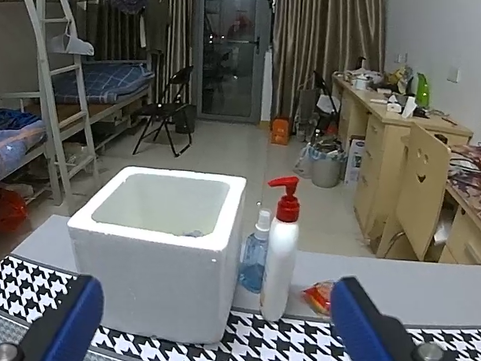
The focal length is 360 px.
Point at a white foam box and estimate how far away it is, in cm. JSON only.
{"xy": [158, 255], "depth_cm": 35.2}
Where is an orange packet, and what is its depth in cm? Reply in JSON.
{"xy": [317, 292], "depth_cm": 48.1}
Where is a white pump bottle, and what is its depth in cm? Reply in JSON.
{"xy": [282, 255], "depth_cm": 41.2}
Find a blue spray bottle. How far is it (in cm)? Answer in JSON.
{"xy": [253, 255], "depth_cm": 50.4}
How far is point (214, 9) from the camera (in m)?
3.659
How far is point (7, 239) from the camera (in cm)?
177.7
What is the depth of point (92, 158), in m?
2.263
